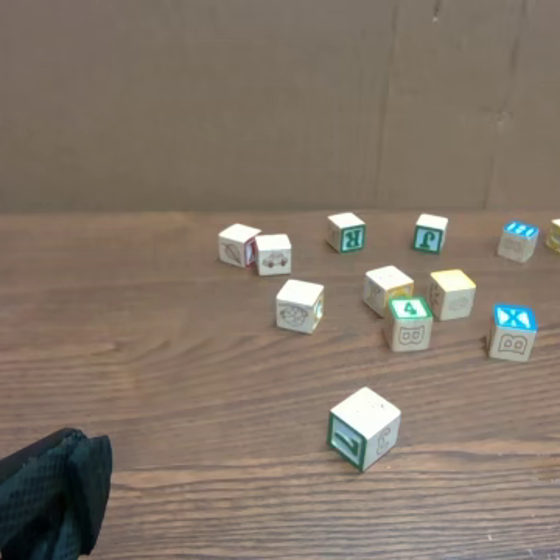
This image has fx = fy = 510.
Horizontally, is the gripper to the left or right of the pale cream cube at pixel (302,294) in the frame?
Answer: Right.
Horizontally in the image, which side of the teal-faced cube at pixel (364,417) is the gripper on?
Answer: Left.
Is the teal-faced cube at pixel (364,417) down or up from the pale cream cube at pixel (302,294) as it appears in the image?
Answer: Down.
